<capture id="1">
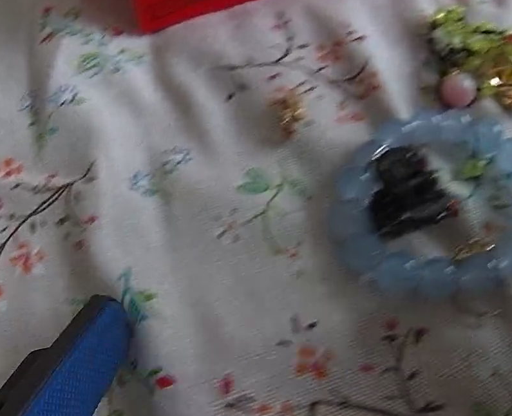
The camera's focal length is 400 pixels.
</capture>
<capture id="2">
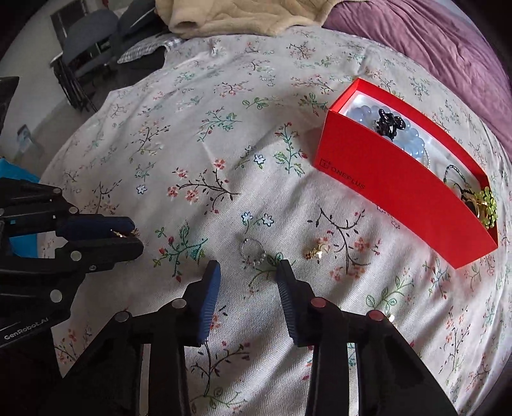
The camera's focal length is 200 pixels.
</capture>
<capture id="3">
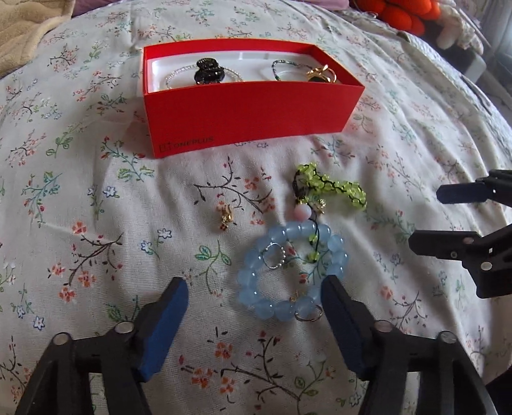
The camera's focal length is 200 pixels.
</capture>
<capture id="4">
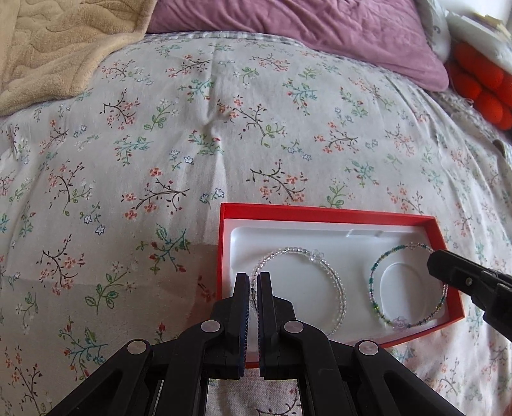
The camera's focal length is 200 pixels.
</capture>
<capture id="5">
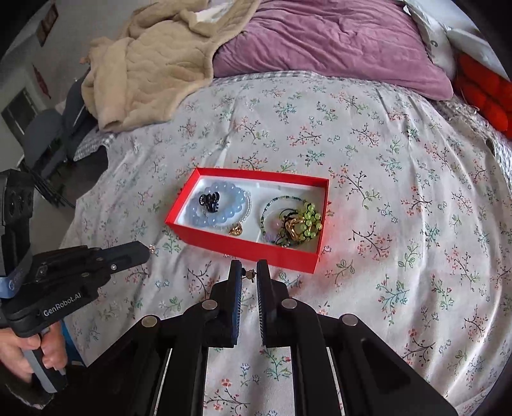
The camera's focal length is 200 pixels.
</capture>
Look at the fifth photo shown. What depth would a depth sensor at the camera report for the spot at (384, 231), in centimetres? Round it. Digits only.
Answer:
21
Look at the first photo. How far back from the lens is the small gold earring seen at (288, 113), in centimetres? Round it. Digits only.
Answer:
16
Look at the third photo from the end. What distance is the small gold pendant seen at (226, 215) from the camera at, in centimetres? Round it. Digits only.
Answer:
15
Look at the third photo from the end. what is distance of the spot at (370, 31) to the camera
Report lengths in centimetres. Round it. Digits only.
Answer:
42
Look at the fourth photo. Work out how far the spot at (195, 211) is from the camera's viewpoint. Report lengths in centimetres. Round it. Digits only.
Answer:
19
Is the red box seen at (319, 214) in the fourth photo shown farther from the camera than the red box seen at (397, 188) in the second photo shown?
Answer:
Yes.
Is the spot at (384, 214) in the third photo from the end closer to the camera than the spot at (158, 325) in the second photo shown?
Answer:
No.
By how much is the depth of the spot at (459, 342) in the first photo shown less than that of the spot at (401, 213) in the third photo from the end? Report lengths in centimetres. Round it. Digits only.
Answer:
6
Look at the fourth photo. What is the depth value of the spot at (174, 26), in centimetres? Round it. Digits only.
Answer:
37
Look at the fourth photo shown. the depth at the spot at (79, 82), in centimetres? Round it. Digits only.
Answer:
23
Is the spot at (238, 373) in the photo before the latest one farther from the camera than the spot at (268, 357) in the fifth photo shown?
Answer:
No.
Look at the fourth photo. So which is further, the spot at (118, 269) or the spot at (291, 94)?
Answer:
spot at (291, 94)
